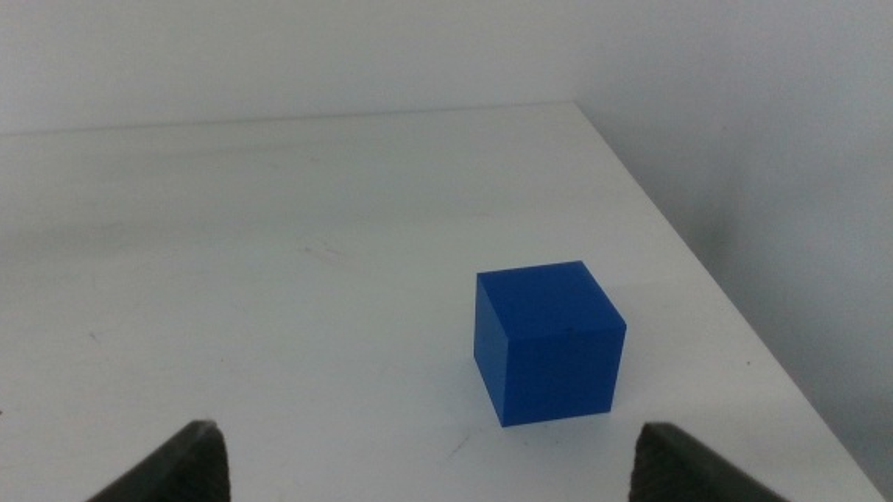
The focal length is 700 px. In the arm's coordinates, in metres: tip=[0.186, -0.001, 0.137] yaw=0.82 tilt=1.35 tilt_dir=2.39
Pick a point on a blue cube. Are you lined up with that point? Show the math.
Blue cube: pixel (547, 339)
Going straight down, the gripper lands: below the image
Offset right in the image ~ 0.054 m
Offset up in the image ~ 0.145 m
Image right, in the arm's axes = (cos(yaw), sin(yaw)) = (cos(0.82), sin(0.82)) = (0.682, 0.731)
Image up, in the arm's axes = (-sin(yaw), cos(yaw)) = (-0.731, 0.682)
Move = offset right * image right + offset up * image up = 0.054 * (0.682, 0.731) + 0.145 * (-0.731, 0.682) = (-0.069, 0.138) m
Goal = tip + move = (0.186, -0.001) + (-0.069, 0.138) = (0.117, 0.137) m
Distance to move = sqrt((-0.069)**2 + 0.138**2) = 0.154 m
Lined up (within 0.02 m)? 0.154 >= 0.02, so no
